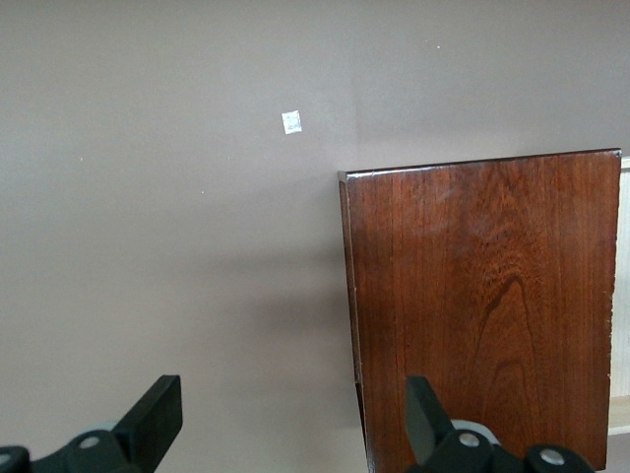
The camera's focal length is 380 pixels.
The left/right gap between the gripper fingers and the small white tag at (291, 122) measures 0.03 meters to the left.
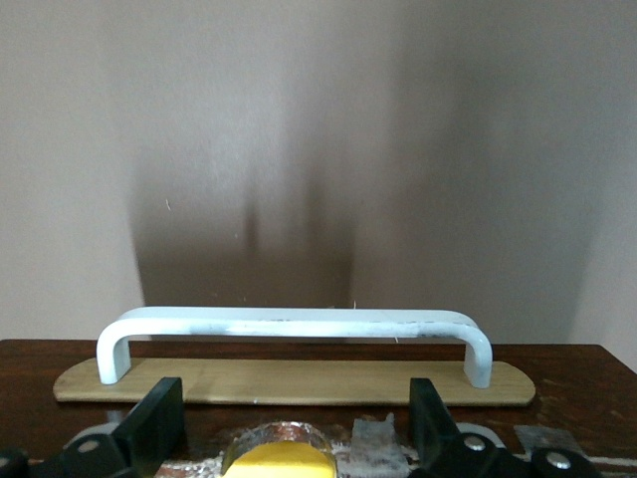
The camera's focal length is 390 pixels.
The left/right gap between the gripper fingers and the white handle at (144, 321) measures 0.06 meters to the left.
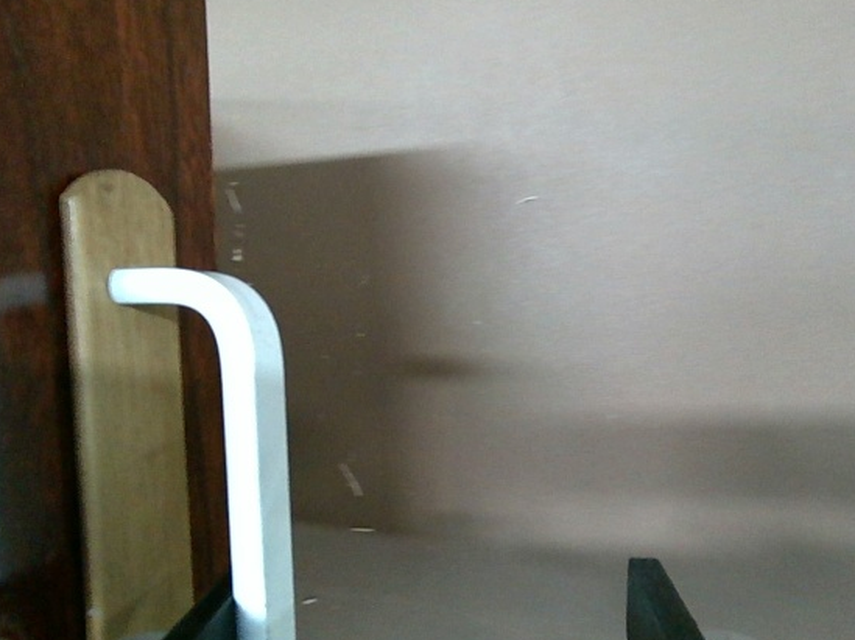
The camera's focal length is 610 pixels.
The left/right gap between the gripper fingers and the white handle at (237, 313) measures 0.04 meters to the left.
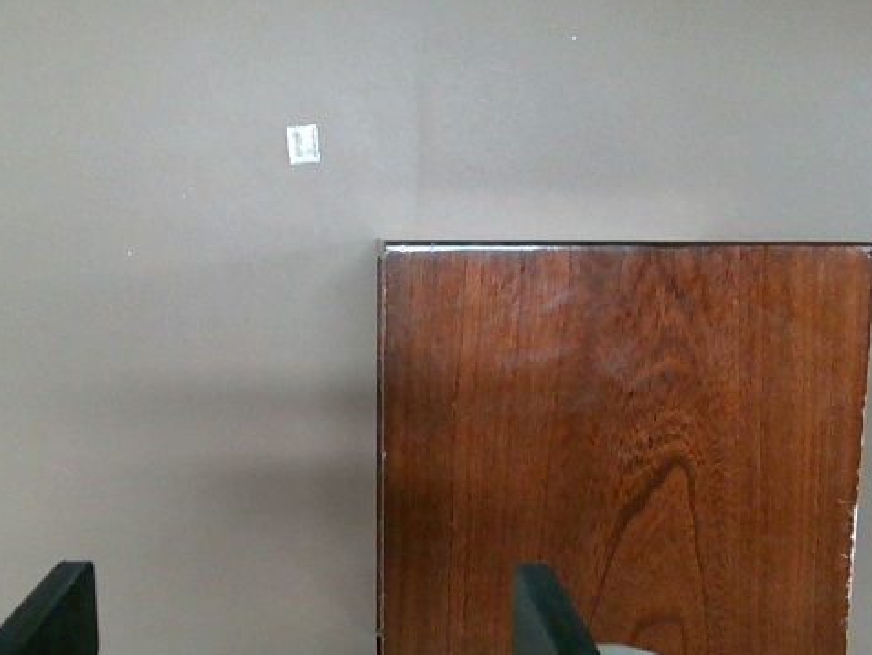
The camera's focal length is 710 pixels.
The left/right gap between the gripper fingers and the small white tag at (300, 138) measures 0.03 meters to the left.
